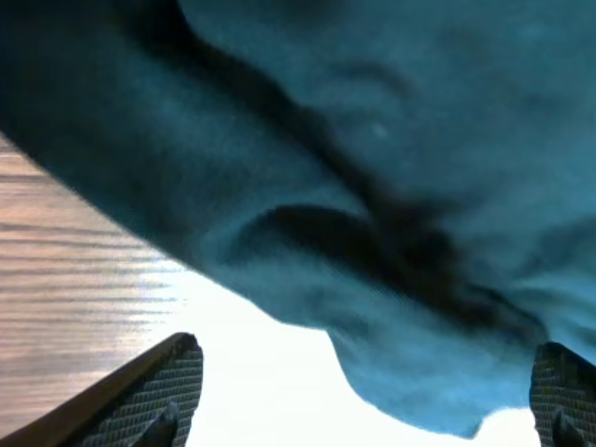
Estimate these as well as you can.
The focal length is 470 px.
**Which way to the black garment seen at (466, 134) from the tool tip, left or right?**
right

**In the approach direction, what's the distance between the fingertips and the black garment?**
0.032 meters

**In the tool frame, where vertically is the black garment compared with the gripper's line of pointing?**
up by 0.037 meters

